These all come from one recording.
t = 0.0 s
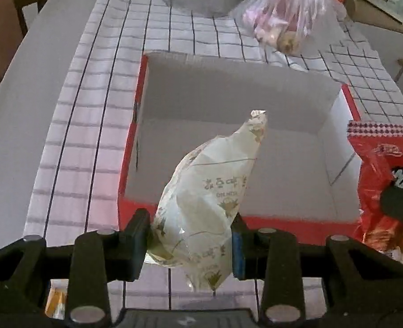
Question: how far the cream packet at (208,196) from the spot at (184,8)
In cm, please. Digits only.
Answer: 66.0

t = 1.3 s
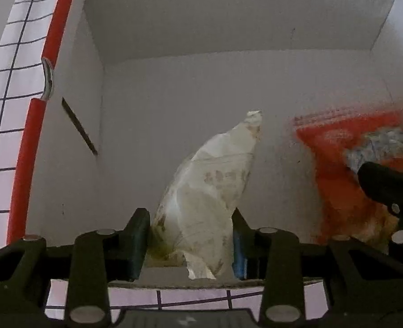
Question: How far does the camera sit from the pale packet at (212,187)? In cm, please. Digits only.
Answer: 13.0

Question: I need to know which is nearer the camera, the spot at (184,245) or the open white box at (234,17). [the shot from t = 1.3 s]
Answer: spot at (184,245)

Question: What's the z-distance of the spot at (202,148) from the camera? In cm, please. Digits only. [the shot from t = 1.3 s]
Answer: 13.8

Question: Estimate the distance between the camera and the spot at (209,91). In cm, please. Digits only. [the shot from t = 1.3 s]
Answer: 28.2

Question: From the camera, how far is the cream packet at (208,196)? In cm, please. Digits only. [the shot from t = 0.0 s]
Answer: 12.9

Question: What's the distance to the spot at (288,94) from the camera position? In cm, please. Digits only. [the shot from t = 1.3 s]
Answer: 28.0

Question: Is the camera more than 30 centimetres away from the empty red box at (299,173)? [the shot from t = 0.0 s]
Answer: yes

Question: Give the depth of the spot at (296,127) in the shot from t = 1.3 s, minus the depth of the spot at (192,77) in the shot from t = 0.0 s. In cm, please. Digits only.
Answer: -15.7

